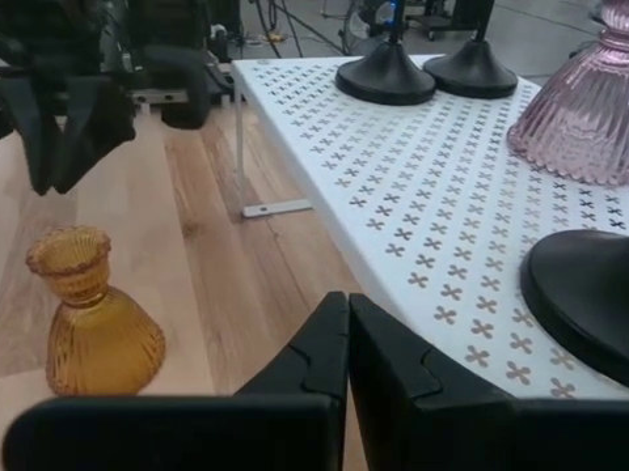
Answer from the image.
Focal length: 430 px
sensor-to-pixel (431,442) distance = 5.2 cm
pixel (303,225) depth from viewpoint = 39.1 cm
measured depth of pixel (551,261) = 14.2 cm
